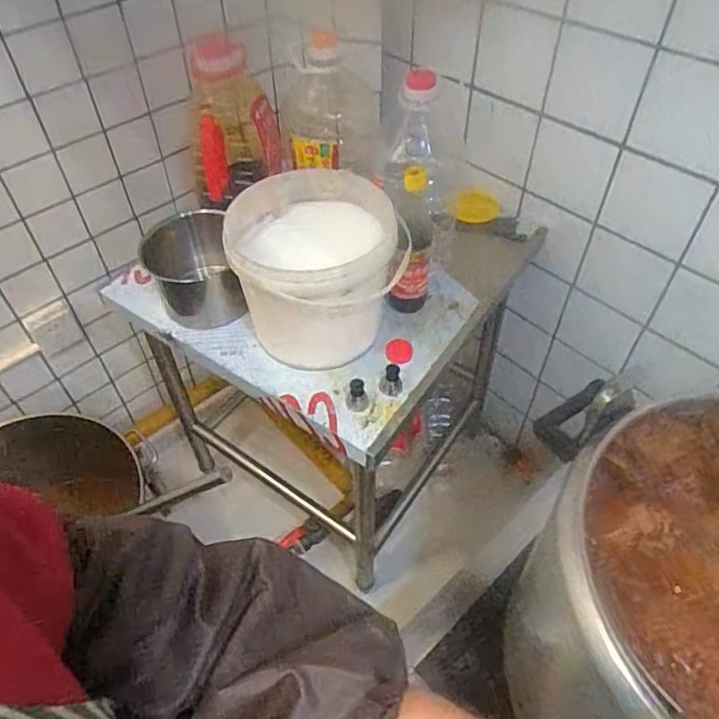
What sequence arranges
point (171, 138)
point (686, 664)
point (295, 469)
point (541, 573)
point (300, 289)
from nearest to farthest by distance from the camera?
point (686, 664) → point (300, 289) → point (541, 573) → point (171, 138) → point (295, 469)

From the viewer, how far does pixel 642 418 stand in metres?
0.69

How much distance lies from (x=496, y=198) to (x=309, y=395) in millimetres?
562

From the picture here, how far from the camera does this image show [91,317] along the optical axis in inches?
51.42

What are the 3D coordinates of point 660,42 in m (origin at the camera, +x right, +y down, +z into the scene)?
(0.419, -0.442, 0.798)

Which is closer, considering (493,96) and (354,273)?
(354,273)

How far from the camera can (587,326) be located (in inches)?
49.24

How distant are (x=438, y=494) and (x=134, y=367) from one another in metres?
0.89

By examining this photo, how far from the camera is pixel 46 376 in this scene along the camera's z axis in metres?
1.32

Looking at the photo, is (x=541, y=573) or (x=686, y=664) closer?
(x=686, y=664)

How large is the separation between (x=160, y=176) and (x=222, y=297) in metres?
0.47

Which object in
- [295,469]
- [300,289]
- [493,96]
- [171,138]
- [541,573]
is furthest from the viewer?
[295,469]

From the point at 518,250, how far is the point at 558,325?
22.4 centimetres

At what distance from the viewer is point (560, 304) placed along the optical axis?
1.24 m

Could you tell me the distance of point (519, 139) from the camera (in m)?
1.05

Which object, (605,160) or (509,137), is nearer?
(605,160)

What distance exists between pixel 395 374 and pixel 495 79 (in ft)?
1.94

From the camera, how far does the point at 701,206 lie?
88.9 centimetres

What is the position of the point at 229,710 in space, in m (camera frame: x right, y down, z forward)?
(-0.063, 0.168, 0.284)

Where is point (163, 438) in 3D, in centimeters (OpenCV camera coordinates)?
(-57.3, 23.0, 167.6)

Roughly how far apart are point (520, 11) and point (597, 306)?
1.917 ft

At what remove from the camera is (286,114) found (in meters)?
0.98

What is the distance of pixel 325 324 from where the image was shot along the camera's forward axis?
817 millimetres
